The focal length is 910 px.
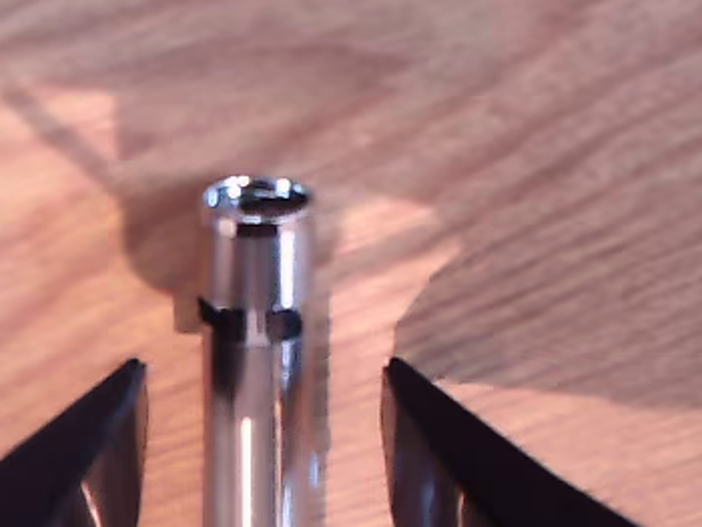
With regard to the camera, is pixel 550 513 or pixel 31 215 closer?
pixel 550 513

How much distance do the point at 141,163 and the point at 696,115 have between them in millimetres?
78

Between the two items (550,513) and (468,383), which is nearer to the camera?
(550,513)

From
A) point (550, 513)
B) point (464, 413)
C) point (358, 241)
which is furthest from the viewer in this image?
point (358, 241)

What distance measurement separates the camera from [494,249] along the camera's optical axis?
135mm

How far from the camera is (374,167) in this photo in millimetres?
133

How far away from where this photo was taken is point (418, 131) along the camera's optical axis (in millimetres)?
129

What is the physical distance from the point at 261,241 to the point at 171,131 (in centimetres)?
2.5

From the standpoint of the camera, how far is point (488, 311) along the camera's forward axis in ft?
0.458

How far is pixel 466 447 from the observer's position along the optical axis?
10.7 centimetres

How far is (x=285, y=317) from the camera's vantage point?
129mm

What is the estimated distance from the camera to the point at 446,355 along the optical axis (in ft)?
0.471

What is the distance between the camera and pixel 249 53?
12.8cm

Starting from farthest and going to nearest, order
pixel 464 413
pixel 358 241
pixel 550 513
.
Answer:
pixel 358 241
pixel 464 413
pixel 550 513

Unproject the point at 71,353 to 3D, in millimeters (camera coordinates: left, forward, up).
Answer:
(48, 153, -16)

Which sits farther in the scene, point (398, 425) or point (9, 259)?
point (9, 259)

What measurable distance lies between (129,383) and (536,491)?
5.4 centimetres

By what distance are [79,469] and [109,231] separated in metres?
0.054

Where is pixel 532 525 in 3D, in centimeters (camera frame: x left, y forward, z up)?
(-1.7, 9.1, -2.5)

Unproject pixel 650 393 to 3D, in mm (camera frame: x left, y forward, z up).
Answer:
(-43, 142, -19)

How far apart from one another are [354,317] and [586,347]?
0.034 m

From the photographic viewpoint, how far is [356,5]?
0.123 meters
